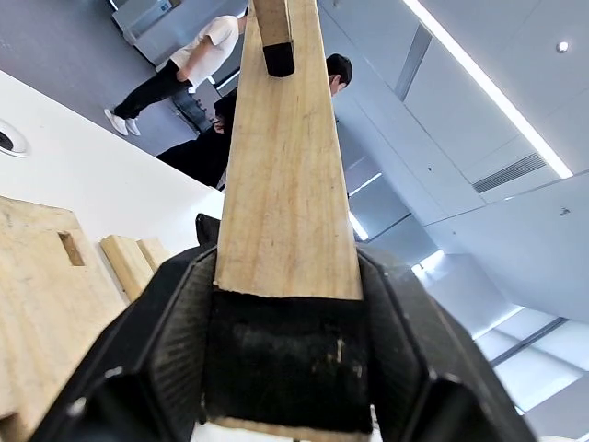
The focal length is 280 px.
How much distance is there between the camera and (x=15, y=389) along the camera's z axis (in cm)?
15.7

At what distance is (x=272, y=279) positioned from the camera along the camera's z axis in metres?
0.08

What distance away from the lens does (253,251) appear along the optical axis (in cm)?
8.4

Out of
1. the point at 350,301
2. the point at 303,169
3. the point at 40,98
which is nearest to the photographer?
the point at 350,301

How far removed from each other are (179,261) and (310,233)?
0.126 feet

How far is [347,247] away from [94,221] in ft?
1.23

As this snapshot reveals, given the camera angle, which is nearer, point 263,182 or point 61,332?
point 263,182

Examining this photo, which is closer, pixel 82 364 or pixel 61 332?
pixel 82 364

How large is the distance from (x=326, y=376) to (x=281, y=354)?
0.039 feet

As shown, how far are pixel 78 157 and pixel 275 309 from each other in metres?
0.46

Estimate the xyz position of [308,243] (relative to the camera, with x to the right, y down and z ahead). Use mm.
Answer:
(4, 2, 85)

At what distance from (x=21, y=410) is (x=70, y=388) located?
0.568ft

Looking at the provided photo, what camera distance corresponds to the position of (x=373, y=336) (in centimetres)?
6.9

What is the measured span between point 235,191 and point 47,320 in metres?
0.20

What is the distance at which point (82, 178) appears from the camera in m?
0.38

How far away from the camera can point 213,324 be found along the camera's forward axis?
7.5cm

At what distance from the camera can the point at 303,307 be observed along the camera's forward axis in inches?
2.97

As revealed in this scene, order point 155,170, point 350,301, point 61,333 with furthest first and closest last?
point 155,170 → point 61,333 → point 350,301

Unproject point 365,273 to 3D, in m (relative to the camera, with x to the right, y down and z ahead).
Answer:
(0.019, 0.010, 0.076)

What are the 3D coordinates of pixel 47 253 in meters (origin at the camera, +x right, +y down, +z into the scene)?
(-0.205, 0.015, 0.231)

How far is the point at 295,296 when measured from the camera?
0.08 metres

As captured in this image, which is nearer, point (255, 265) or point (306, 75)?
point (255, 265)

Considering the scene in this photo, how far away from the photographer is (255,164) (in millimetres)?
100
